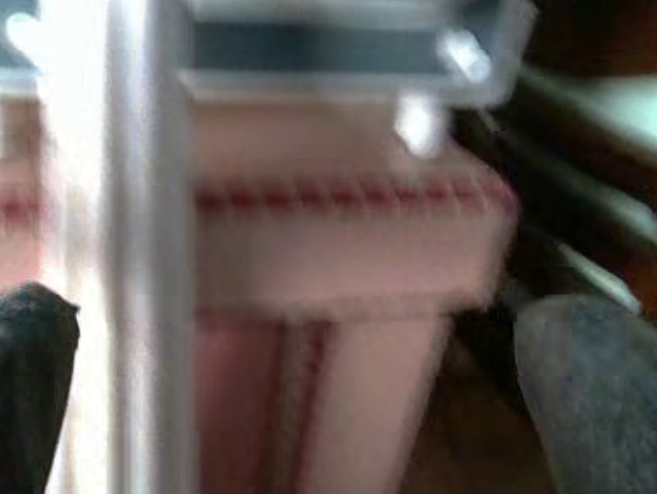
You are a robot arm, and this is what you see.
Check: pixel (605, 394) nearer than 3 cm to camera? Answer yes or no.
No.

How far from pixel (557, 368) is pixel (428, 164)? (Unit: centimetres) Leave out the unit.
33.8

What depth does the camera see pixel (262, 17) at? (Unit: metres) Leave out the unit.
0.320

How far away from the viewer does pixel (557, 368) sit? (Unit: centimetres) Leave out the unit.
9.2

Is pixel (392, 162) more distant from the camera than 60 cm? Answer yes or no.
No.

